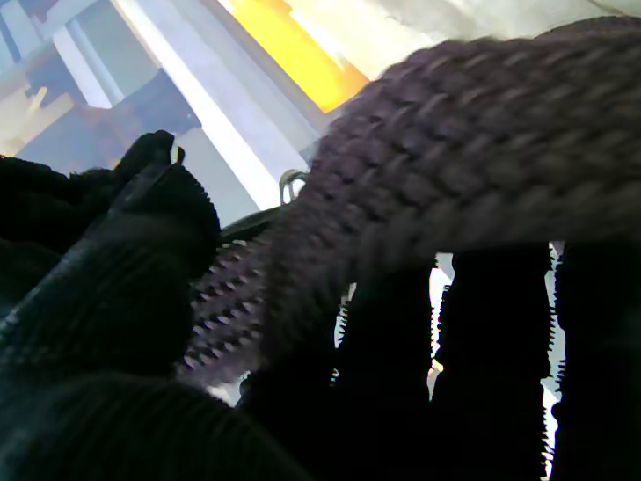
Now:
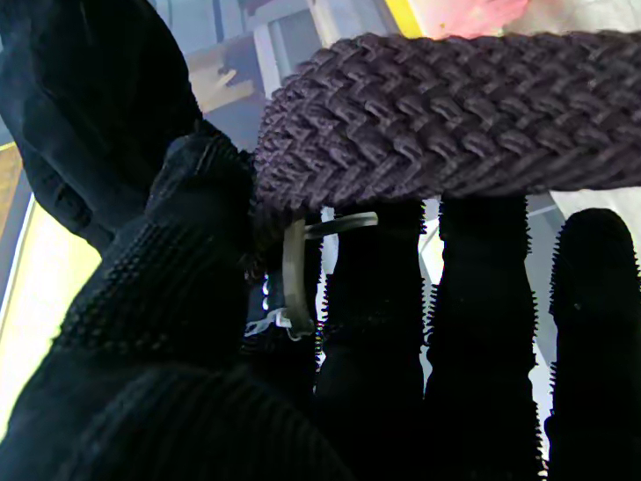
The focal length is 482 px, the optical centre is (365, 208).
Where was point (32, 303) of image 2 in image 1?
out of view
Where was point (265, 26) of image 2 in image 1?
[63, 29]
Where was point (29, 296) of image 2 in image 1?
out of view
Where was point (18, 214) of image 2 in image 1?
out of view
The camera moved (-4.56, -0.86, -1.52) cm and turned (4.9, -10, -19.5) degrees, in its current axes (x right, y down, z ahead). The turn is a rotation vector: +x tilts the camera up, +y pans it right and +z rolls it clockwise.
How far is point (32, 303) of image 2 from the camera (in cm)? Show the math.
In image 1: out of view, so can't triangulate
Depth by eye ≈ 56.5 cm
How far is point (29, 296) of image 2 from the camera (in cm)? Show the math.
In image 1: out of view, so can't triangulate
Depth by eye ≈ 57.2 cm
